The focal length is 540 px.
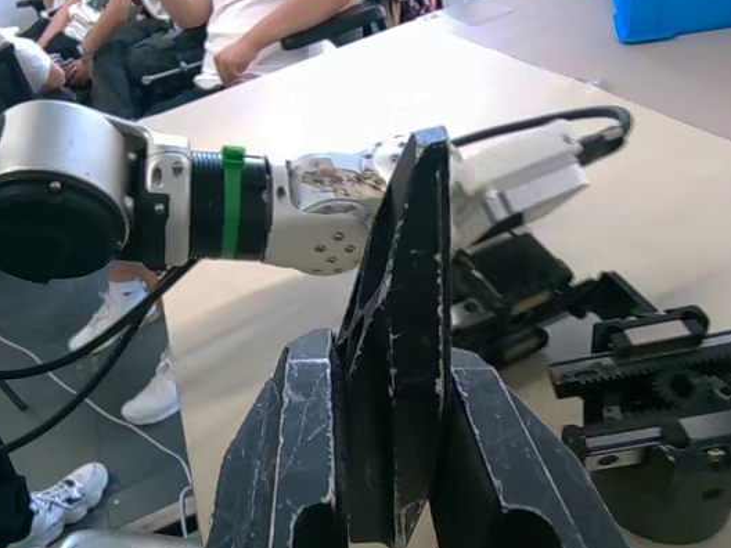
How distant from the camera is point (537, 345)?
0.827 feet

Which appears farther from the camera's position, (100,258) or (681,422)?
(100,258)

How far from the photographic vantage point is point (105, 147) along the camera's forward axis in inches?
9.36

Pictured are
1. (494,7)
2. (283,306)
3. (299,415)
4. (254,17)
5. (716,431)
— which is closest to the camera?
(299,415)

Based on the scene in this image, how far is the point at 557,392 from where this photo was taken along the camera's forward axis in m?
0.170

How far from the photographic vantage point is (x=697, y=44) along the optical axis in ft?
1.600

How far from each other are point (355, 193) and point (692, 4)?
0.412m

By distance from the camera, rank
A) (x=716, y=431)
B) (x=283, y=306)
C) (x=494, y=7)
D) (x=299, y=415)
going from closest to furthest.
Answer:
(x=299, y=415) < (x=716, y=431) < (x=283, y=306) < (x=494, y=7)

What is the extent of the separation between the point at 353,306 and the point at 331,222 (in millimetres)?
189

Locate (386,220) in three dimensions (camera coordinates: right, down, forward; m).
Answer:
(0.003, -0.007, 0.075)

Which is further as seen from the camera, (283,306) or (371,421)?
(283,306)

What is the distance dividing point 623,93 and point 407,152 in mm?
449

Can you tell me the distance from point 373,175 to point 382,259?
0.205m

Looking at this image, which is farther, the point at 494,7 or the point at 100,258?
the point at 494,7

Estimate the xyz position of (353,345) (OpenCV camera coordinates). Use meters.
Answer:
(-0.002, 0.010, 0.079)

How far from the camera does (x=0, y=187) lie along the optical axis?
0.693ft

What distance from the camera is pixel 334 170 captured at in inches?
10.72

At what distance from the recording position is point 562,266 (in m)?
0.228

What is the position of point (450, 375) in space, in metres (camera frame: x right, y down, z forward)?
(0.011, 0.013, 0.071)

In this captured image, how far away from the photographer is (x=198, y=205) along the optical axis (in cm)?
25.7

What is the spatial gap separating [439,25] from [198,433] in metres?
0.623

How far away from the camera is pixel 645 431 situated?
15.5 centimetres
